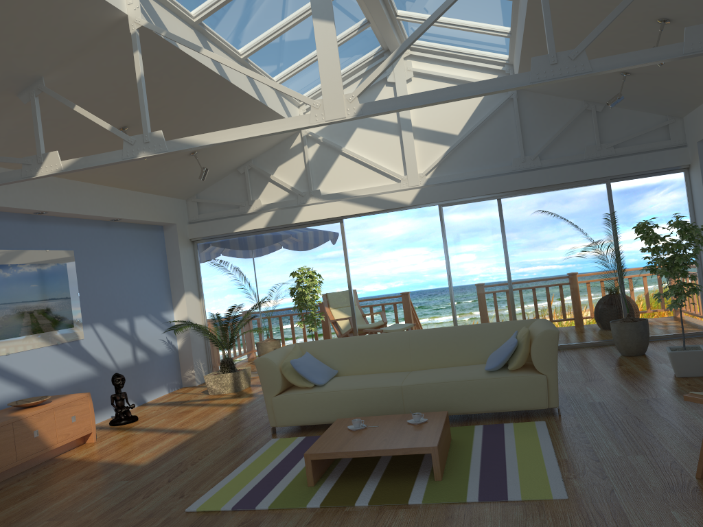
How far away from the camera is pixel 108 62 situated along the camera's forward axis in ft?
15.4

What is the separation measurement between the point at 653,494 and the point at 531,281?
4.72 metres

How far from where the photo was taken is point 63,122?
5.17m

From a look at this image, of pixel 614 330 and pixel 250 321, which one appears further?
pixel 250 321

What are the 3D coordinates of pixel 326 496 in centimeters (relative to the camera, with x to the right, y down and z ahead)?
(-14, 131, 343)

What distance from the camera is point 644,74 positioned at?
19.5 ft

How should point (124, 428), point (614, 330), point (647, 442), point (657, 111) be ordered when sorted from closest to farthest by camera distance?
point (647, 442), point (124, 428), point (614, 330), point (657, 111)

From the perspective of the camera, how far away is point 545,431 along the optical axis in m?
4.11

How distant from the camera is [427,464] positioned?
3.76 m

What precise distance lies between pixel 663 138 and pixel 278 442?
5.67 m

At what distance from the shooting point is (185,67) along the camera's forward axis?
531 cm

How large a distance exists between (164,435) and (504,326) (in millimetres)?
3190

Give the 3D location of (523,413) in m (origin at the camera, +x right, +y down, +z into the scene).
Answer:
(1.33, 1.16, 4.71)

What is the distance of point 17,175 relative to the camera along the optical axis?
4525mm

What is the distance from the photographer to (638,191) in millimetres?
7267

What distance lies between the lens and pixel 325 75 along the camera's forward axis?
3.96 m

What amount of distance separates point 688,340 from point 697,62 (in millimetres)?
3174

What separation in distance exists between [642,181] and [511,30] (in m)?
2.45

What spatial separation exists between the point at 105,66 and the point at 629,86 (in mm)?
5152

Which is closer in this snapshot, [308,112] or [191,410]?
[191,410]

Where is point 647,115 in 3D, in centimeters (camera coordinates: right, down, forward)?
(351, -175, 721)

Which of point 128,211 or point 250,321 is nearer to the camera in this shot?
point 128,211

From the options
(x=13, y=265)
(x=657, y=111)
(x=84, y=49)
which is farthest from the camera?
(x=657, y=111)
